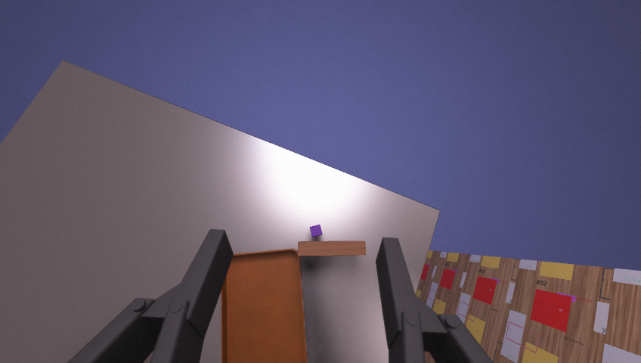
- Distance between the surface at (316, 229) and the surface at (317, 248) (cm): 4.7
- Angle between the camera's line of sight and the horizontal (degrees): 77
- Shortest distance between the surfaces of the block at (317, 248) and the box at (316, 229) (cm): 0.7
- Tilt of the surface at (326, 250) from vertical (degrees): 90
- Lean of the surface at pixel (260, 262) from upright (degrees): 90
